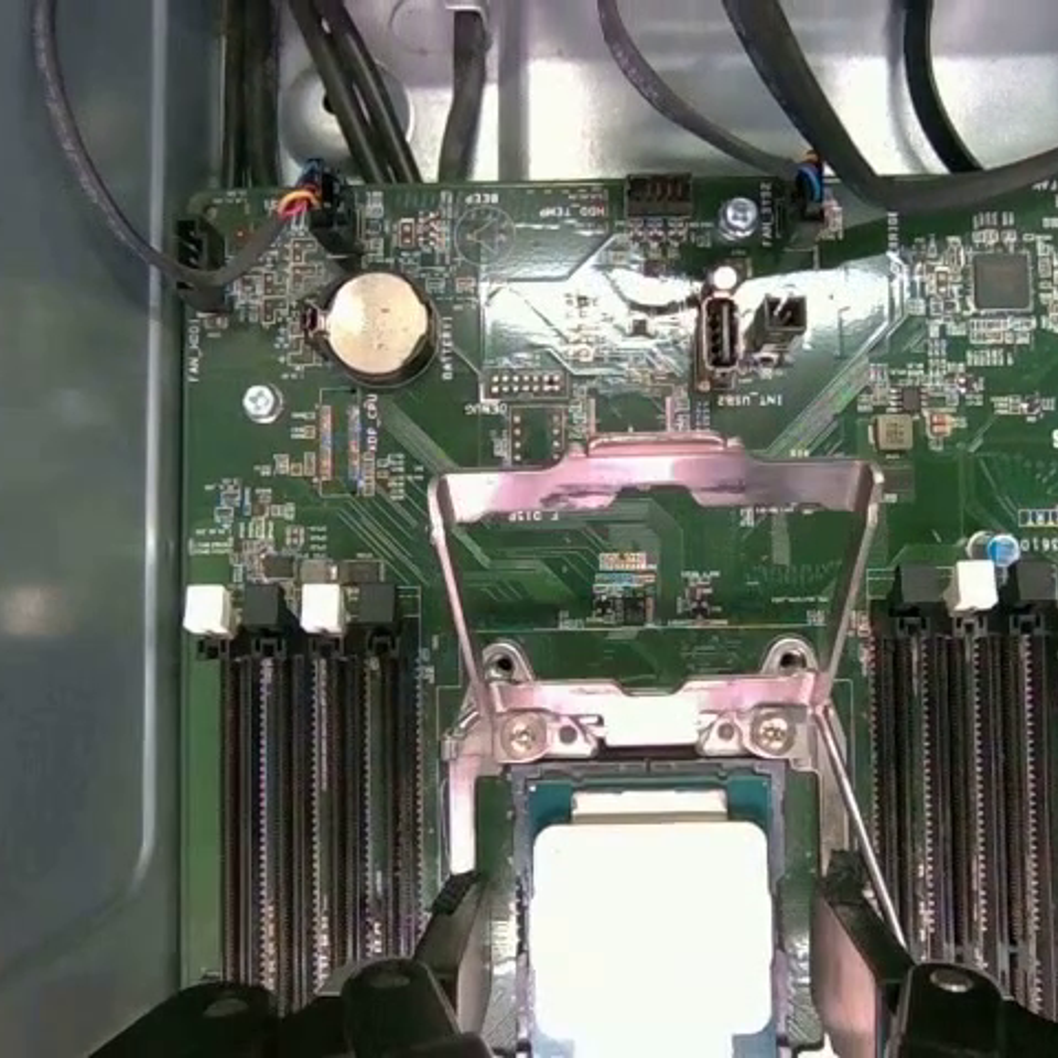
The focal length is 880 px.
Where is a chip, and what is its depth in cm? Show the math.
Position in the image: (997, 274)
Endpoints: (973, 282), (1030, 282)
Size in the image = 1030 - 973 = 57 px
Physical size ≈ 1.1 cm
Distance from the camera = focal length × physical size / size in the image = 880 × 1.1 / 57 = 17.0 cm
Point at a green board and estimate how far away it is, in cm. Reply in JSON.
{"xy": [944, 369], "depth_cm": 17.3}
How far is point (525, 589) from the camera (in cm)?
17.1
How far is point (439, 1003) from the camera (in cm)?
10.1
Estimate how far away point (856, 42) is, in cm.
18.9
